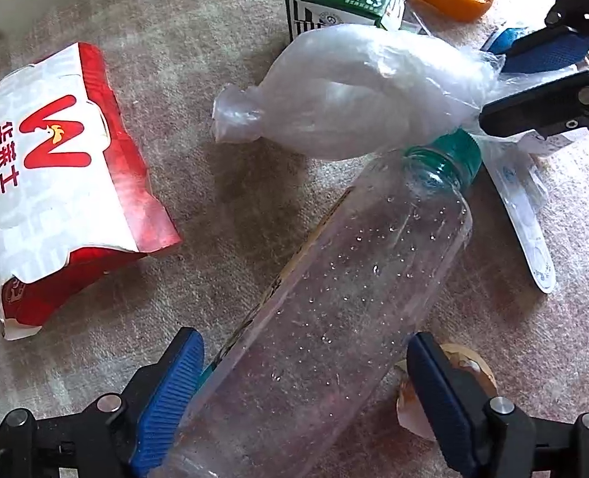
The camera sees the pink checked cloth at (201,23) at a depth of 19.1cm.
As far as I can tell, the white strip at (525,228) is 14.7cm from the camera.
In camera coordinates, the green cap at (455,148) has a depth of 13.3cm.
